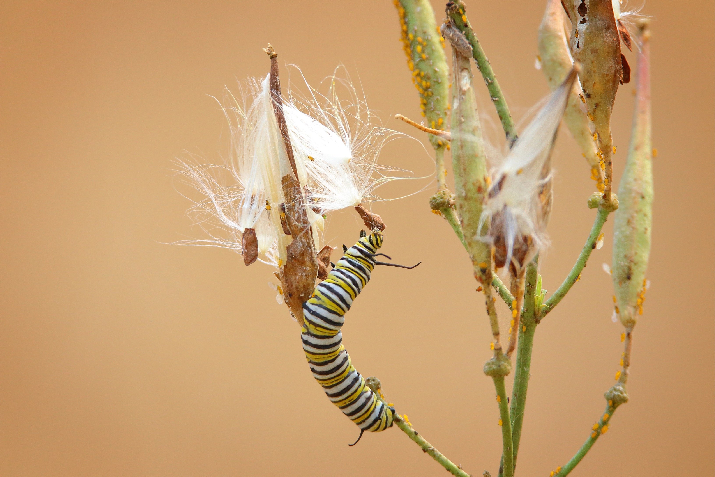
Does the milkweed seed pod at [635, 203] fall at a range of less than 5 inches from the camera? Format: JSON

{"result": false}

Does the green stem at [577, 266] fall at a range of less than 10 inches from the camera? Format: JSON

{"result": true}

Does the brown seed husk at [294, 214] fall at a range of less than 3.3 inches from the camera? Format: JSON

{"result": false}

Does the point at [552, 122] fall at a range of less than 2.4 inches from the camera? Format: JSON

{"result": false}

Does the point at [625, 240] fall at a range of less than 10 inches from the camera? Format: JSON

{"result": true}

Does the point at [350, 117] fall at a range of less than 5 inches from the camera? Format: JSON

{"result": false}

